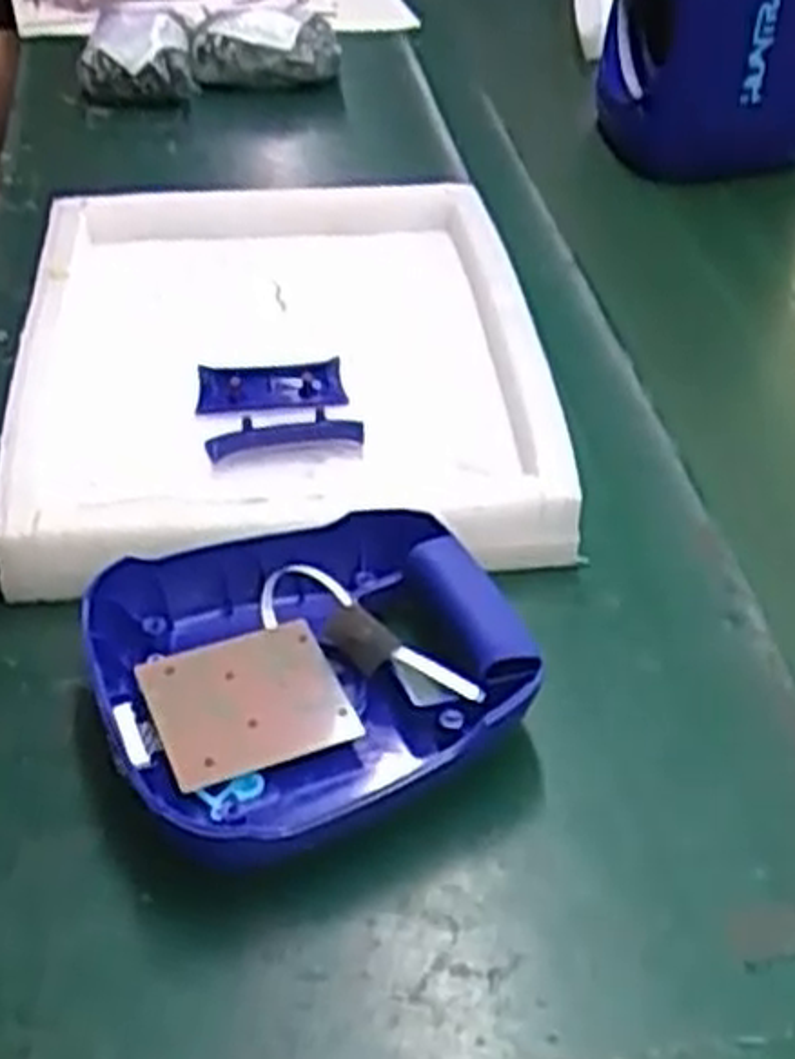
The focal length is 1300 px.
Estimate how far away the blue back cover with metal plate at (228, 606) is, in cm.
56.4
